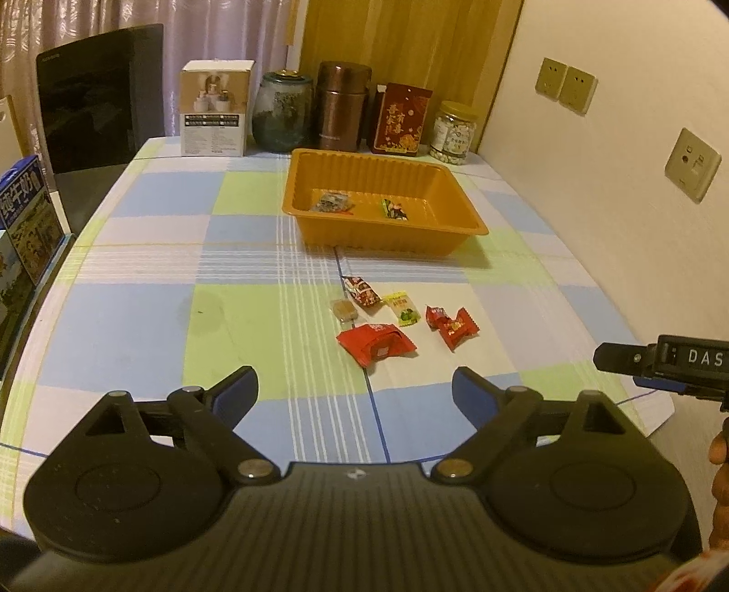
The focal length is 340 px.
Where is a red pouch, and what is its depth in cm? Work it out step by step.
Location: (368, 344)
Opposite edges: (348, 351), (402, 332)
Apparent size = sqrt((402 - 348)**2 + (351 - 332)**2) = 57 px
Physical size ~ 5.8 cm
Distance = focal length * physical size / apparent size = 340 * 5.8 / 57 = 34.6 cm
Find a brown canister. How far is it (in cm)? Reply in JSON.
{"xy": [342, 83], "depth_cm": 58.4}
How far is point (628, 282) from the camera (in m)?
0.444
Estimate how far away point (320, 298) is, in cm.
38.6
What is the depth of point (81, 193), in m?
0.726
